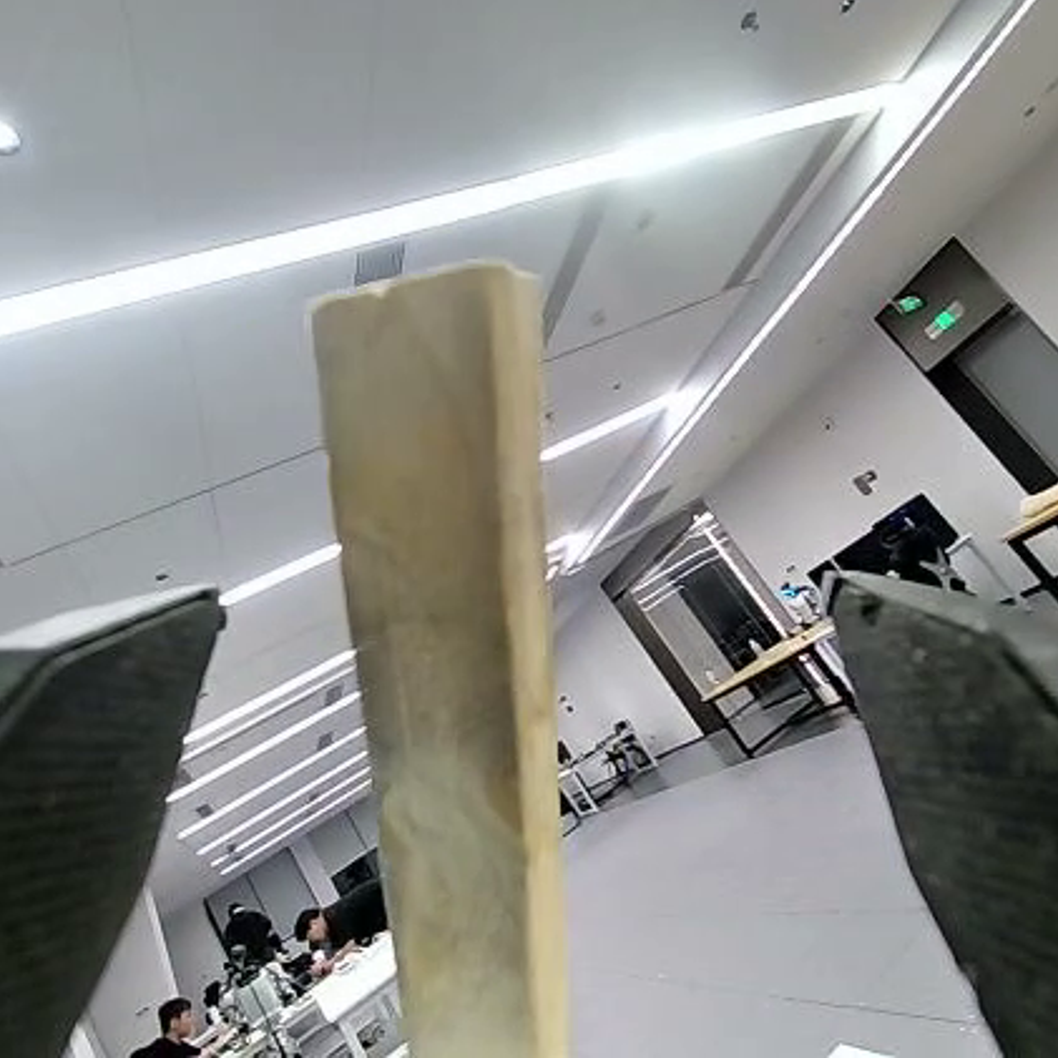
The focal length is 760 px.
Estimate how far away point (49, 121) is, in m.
1.628
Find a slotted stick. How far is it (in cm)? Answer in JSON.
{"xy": [425, 360], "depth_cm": 8.4}
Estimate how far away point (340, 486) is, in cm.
9.2
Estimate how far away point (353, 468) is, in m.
0.091
